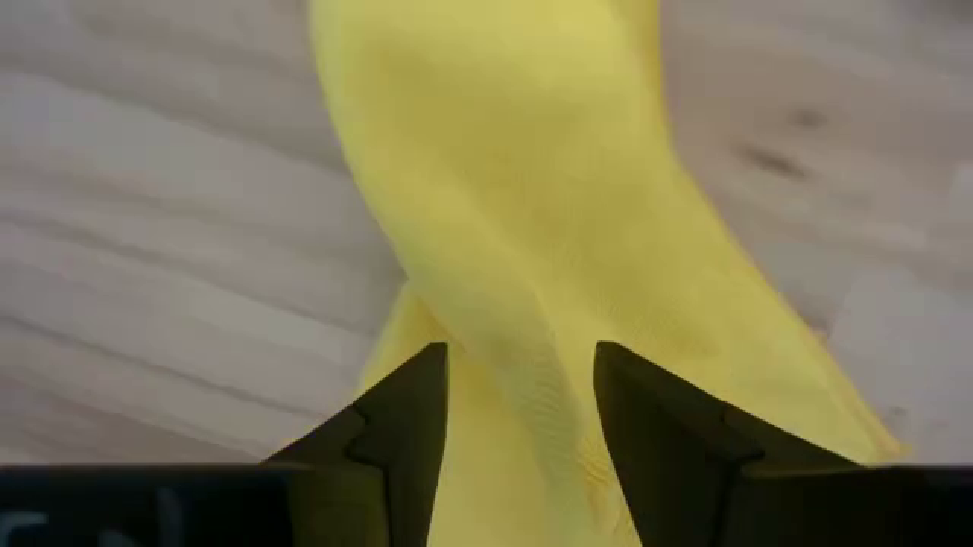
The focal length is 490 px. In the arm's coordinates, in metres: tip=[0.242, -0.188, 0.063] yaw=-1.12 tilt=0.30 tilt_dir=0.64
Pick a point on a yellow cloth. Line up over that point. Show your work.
Yellow cloth: pixel (510, 304)
Going straight down, the gripper lands at: (528, 321)
Offset right in the picture ~ -0.006 m
Offset up in the picture ~ 0.006 m
Picture right, in the arm's axes = (cos(yaw), sin(yaw)) = (cos(-1.12), sin(-1.12)) = (0.436, -0.900)
Picture up, in the arm's axes = (-sin(yaw), cos(yaw)) = (0.900, 0.436)
Move = offset right * picture right + offset up * picture up = -0.006 * (0.436, -0.900) + 0.006 * (0.900, 0.436) = (0.003, 0.008) m
Target = tip + move = (0.242, -0.188) + (0.003, 0.008) = (0.245, -0.180) m
Length of the move = sqrt(0.003**2 + 0.008**2) = 0.009 m
Lined up already (within 0.02 m)? 0.009 < 0.02, so yes
